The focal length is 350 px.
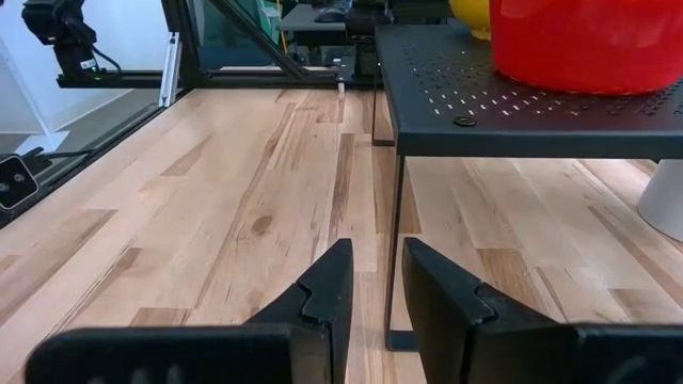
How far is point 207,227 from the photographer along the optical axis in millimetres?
337

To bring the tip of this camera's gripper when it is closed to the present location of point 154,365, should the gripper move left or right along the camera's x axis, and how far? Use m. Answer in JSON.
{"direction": "left", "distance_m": 0.031}

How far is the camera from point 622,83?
179 millimetres

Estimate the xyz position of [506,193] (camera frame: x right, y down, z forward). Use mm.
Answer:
(176, 0, 380)

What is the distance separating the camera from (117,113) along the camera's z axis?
0.594 m

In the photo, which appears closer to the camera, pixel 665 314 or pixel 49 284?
pixel 665 314

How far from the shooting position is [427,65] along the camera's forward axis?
0.239 metres

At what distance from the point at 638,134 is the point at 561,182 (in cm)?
28.3

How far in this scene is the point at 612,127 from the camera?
0.148 metres

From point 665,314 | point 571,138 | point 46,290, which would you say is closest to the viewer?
point 571,138

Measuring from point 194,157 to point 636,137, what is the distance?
0.455 metres

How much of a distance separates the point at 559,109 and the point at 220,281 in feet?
0.853

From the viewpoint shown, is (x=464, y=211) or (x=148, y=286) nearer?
(x=148, y=286)

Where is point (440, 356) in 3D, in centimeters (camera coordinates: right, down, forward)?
(2.0, 3.5, 7.4)

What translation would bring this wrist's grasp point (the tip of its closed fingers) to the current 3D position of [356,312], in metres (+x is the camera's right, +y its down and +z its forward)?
(-0.003, 0.068, 0.145)

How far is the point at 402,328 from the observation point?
0.244 metres

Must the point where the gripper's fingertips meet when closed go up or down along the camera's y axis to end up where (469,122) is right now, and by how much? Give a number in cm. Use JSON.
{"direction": "up", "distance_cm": 5.0}

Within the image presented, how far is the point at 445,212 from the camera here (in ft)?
1.153

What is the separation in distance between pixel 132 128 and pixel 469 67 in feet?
1.742

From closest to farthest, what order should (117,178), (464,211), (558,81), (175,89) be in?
(558,81) < (464,211) < (117,178) < (175,89)

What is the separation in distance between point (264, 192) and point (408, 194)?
0.160m

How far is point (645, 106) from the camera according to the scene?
171 mm

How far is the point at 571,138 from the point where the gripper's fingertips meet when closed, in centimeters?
9.8

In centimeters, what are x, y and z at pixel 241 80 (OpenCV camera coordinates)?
(-21.5, -23.2, 70.9)

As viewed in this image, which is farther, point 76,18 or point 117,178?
point 76,18

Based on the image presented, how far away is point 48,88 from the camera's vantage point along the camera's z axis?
1.563 m

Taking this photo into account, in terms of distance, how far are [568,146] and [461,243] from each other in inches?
7.15
